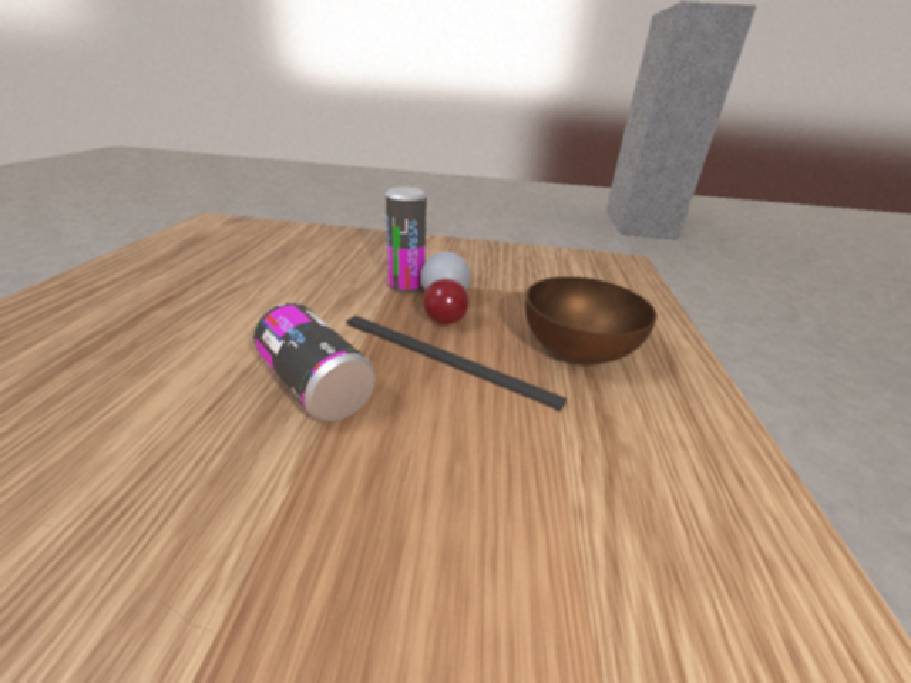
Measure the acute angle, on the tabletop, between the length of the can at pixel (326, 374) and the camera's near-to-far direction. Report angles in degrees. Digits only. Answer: 43
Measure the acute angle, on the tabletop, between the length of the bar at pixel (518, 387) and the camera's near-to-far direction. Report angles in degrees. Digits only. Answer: 60
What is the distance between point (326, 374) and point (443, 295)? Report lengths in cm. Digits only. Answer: 19.6
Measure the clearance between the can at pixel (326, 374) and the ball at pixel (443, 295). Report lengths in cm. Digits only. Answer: 12.3
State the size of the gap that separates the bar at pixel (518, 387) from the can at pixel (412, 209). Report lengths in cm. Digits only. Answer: 8.8
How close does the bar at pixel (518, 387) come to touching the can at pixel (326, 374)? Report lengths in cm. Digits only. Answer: 6.2
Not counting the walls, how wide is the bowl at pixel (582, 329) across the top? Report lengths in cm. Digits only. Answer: 13.4
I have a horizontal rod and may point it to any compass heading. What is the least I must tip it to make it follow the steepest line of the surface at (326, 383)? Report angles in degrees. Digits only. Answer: 89
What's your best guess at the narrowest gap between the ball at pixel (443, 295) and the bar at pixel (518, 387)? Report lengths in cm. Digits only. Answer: 3.7
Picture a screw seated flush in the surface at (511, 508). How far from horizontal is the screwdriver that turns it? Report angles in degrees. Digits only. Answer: 90
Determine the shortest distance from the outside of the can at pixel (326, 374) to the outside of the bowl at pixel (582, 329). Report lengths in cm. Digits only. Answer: 17.5
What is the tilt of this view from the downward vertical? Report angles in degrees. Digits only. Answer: 58
